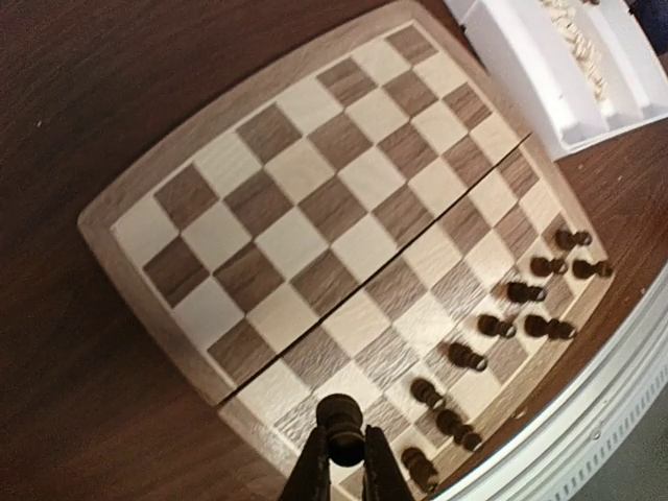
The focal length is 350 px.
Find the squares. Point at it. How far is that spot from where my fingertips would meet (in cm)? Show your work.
Where the fingertips would meet: at (347, 442), depth ≈ 9.3 cm
Squares: at (313, 198), depth ≈ 19.7 cm
Ahead = object depth - fingertip depth = 19.7 - 9.3 = 10.4 cm
Right of the fingertips ≈ -1.8 cm
Down from the fingertips ≈ -8.8 cm
Straight-line distance = √(ahead² + right² + down²) = √(10.4² + (-1.8)² + (-8.8)²) = 13.7 cm
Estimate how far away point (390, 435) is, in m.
0.198
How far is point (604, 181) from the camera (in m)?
0.270
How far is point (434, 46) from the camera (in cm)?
21.7
